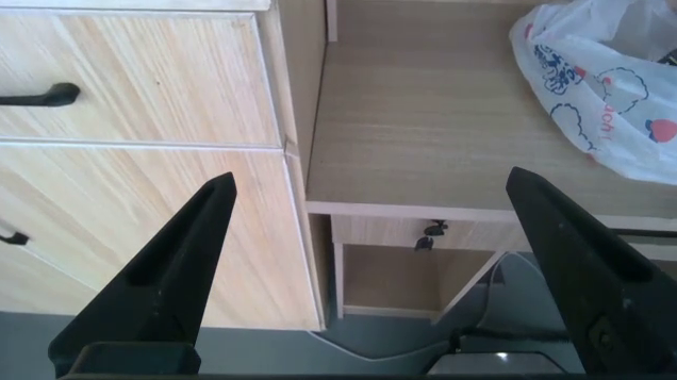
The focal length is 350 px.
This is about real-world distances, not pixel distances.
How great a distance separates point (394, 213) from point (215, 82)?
0.25m

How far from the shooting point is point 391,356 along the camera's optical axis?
945mm

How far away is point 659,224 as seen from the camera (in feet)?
1.35

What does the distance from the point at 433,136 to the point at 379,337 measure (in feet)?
2.27

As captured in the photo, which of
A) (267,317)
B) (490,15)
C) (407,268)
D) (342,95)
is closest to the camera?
(342,95)

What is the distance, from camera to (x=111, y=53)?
0.24m

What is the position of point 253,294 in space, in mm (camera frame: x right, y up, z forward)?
(-163, -201, 675)

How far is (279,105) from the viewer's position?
11.40 inches

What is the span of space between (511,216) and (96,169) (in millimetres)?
452

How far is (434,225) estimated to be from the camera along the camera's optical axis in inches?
17.98

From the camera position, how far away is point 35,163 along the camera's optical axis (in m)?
0.35

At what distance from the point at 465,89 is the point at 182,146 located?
1.322ft

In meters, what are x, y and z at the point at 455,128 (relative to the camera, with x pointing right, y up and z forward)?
(0.156, 0.083, 0.482)

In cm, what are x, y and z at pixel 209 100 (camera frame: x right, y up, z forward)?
(-10.0, 6.9, 27.4)

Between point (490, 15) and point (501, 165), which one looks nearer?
point (501, 165)

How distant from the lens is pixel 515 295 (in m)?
1.04

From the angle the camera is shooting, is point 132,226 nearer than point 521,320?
Yes

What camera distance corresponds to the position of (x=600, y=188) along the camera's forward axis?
42.8 cm

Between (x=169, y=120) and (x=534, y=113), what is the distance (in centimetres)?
46.8

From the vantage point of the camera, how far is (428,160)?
1.475ft

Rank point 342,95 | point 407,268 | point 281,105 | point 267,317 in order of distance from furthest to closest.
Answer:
point 407,268 → point 267,317 → point 342,95 → point 281,105

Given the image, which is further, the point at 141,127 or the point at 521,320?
the point at 521,320

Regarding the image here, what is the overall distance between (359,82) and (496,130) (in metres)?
0.21
